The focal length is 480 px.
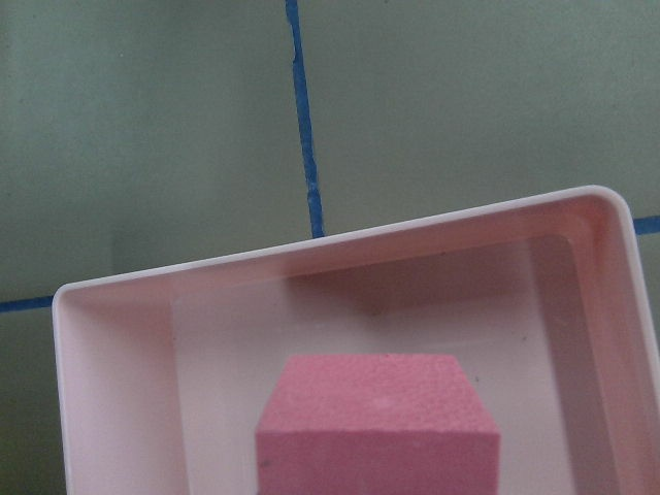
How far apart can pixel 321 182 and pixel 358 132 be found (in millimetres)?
43

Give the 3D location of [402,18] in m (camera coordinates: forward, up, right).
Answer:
(0.332, 0.159, 0.050)

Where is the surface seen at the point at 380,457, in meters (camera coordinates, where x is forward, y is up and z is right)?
(0.086, -0.038, 0.009)

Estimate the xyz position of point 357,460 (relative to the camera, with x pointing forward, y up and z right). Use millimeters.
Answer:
(86, -39, 5)

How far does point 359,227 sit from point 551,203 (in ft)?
0.418

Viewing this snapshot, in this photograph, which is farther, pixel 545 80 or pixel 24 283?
pixel 24 283

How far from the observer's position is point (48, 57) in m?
0.441

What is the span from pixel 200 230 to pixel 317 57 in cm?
15.7

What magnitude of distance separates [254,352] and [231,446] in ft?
0.228

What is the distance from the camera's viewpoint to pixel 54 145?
0.429 m

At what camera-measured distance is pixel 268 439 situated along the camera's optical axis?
0.087 m

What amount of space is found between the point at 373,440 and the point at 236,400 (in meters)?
0.280

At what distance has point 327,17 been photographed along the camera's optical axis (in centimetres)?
35.1

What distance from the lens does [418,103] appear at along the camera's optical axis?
324 mm

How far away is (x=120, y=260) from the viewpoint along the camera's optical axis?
0.393 metres

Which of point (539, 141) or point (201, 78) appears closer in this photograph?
point (539, 141)

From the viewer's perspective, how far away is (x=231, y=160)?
0.367 meters

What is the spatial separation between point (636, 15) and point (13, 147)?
0.509 metres

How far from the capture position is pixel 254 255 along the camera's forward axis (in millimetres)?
270

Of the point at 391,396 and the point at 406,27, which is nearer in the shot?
the point at 391,396

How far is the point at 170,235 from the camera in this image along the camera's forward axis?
379 mm

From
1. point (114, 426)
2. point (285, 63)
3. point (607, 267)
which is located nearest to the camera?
point (607, 267)

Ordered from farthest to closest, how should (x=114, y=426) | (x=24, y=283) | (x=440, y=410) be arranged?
(x=24, y=283) → (x=114, y=426) → (x=440, y=410)
